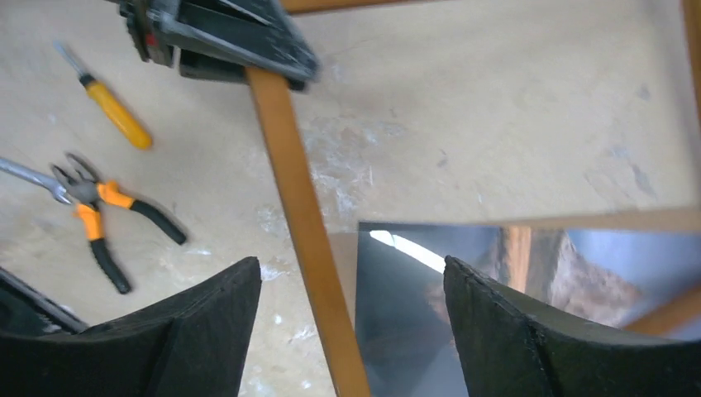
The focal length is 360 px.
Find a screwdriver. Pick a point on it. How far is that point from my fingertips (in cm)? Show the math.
Where the fingertips would meet: pixel (352, 267), depth ≈ 14.8 cm
Screwdriver: pixel (115, 111), depth ≈ 34.1 cm
Forward = object depth - fingertip depth = 34.1 - 14.8 = 19.3 cm
Right of the fingertips ≈ -23.1 cm
Down from the fingertips ≈ -11.5 cm
Distance = √(forward² + right² + down²) = √(19.3² + (-23.1)² + (-11.5)²) = 32.2 cm
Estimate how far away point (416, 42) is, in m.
0.370
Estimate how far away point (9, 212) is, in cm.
34.9
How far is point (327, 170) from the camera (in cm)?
36.2
